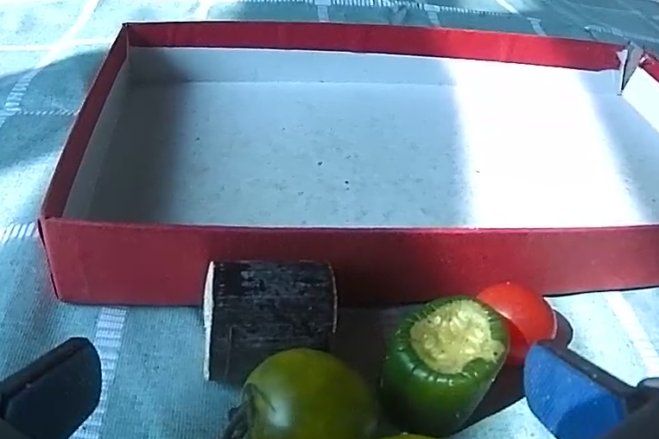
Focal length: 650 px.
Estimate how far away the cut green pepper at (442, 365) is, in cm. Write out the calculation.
Physical span ~ 2.9 cm
Edge pixels: (392, 334), (486, 392)
Span in pixels = sqrt((486 - 392)**2 + (392 - 334)**2) = 110 px
Distance = focal length * physical span / span in pixels = 650 * 2.9 / 110 = 17.1 cm
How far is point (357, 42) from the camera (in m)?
0.358
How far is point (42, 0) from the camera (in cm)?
47.6
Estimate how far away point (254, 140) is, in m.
0.298
